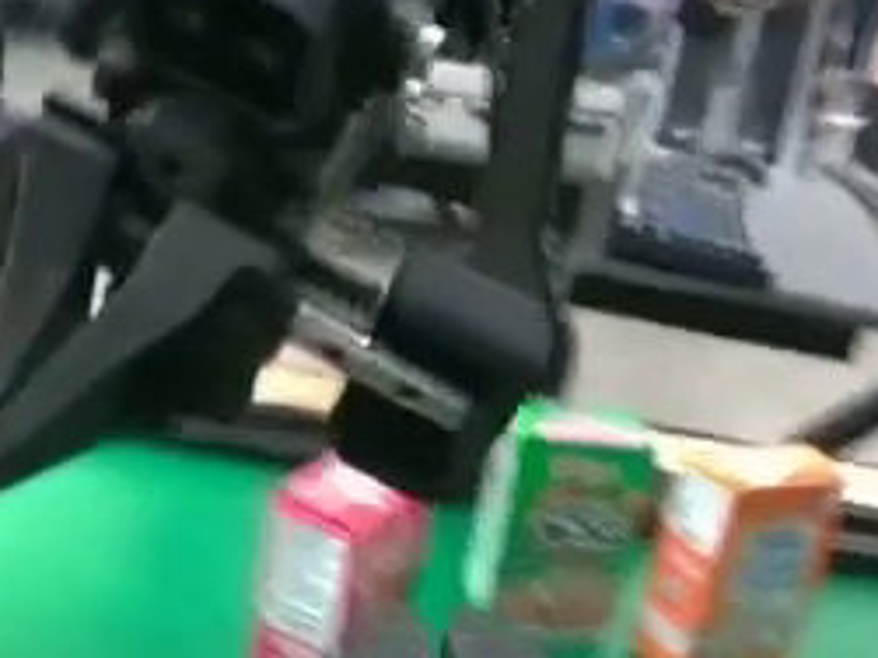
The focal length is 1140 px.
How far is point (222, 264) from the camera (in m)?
0.243
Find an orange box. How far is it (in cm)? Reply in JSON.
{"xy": [753, 498], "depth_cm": 53.8}
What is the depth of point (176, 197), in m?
0.258
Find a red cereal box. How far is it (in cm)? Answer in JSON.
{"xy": [348, 530], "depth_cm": 45.8}
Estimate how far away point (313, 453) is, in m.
0.760
